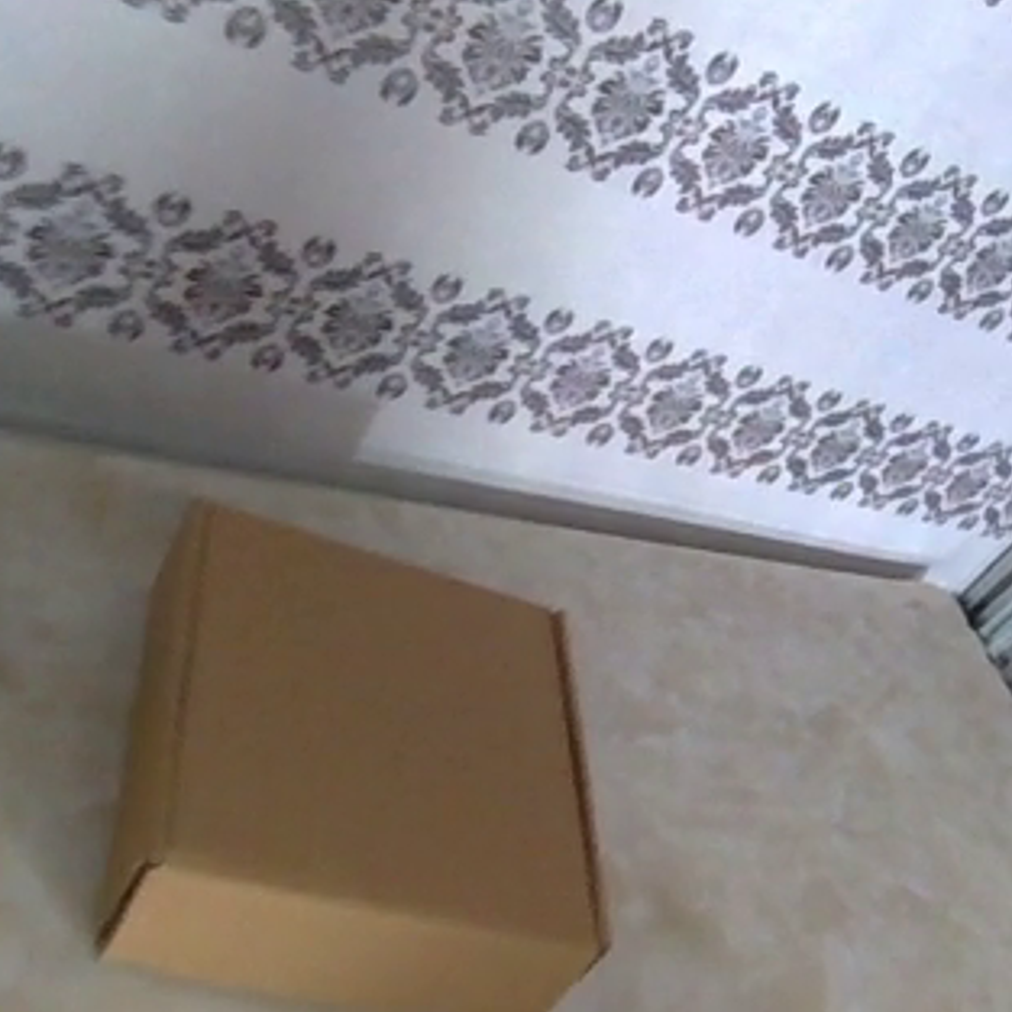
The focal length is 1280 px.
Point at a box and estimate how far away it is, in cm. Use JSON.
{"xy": [354, 796], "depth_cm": 39.8}
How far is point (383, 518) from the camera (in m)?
0.580
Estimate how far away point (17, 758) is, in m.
0.404
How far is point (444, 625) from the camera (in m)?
0.474
